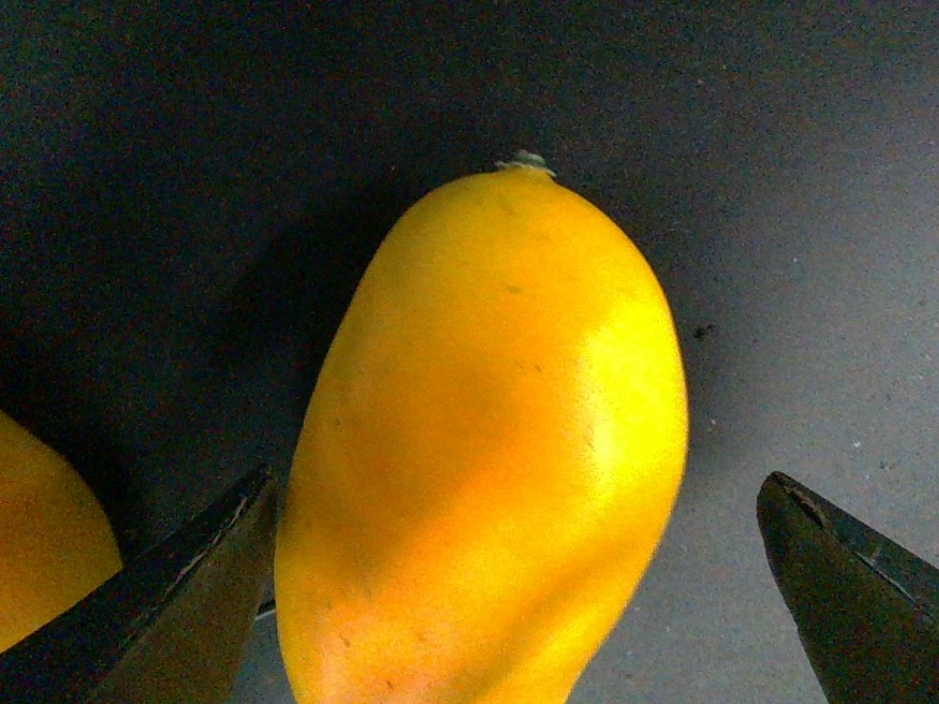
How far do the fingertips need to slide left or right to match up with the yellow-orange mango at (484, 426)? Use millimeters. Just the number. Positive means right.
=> -6
